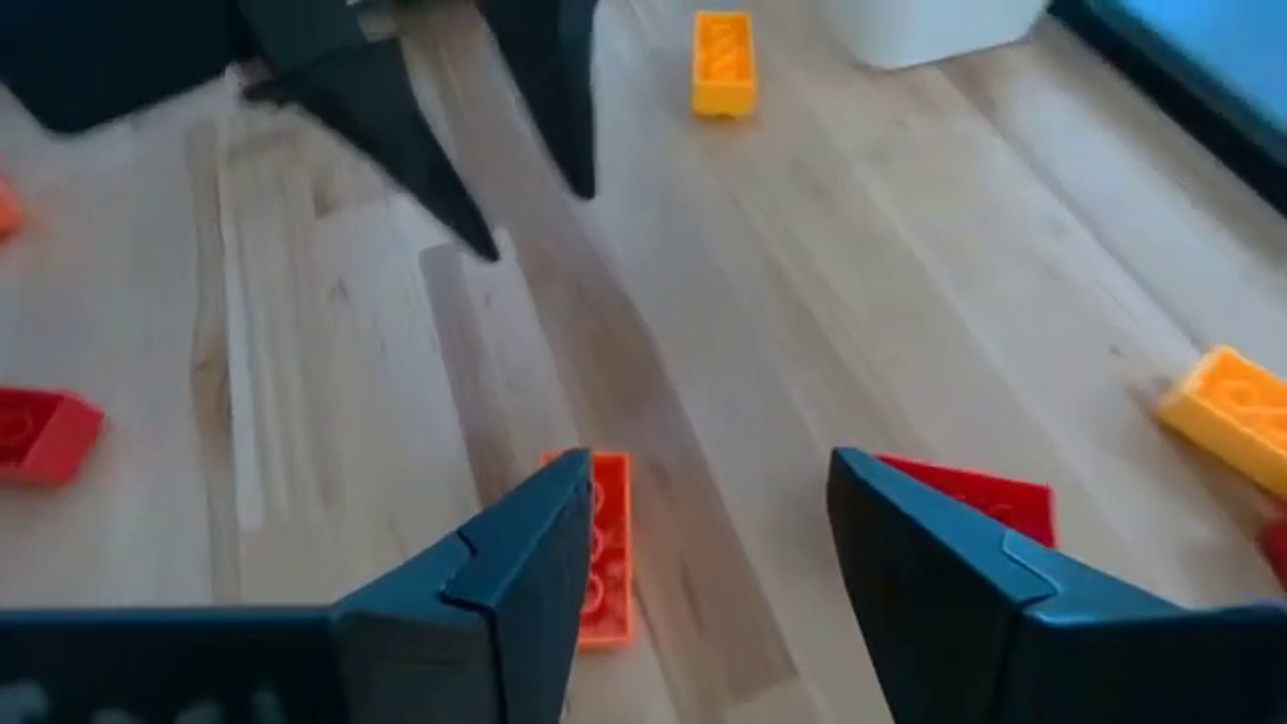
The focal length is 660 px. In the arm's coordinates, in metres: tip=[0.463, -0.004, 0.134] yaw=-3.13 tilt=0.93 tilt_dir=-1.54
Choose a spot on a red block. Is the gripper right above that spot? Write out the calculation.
Red block: pixel (51, 423)
Where the gripper would land: (697, 634)
Gap right in the picture ≈ -0.241 m
Gap up in the picture ≈ 0.068 m
Picture right, in the arm's axes = (cos(yaw), sin(yaw)) = (cos(-3.13), sin(-3.13)) = (-1.000, -0.012)
Picture up, in the arm's axes = (-sin(yaw), cos(yaw)) = (0.012, -1.000)
Move = gap right × picture right + gap up × picture up = -0.241 × (-1.000, -0.012) + 0.068 × (0.012, -1.000) = (0.242, -0.065) m
Target = tip + move = (0.463, -0.004) + (0.242, -0.065) = (0.705, -0.069) m
Distance to move = √(0.242² + (-0.065)²) = 0.251 m
Lined up (within 0.02 m)? 0.251 ≥ 0.02, so no
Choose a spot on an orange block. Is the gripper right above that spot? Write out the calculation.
Orange block: pixel (606, 610)
Where the gripper would land: (697, 634)
Gap right in the picture ≈ -0.030 m
Gap up in the picture ≈ 0.003 m
Picture right, in the arm's axes = (cos(yaw), sin(yaw)) = (cos(-3.13), sin(-3.13)) = (-1.000, -0.012)
Picture up, in the arm's axes = (-sin(yaw), cos(yaw)) = (0.012, -1.000)
Move = gap right × picture right + gap up × picture up = -0.030 × (-1.000, -0.012) + 0.003 × (0.012, -1.000) = (0.030, -0.003) m
Target = tip + move = (0.463, -0.004) + (0.030, -0.003) = (0.493, -0.007) m
Distance to move = √(0.030² + (-0.003)²) = 0.030 m
Lined up (within 0.02 m)? 0.030 ≥ 0.02, so no
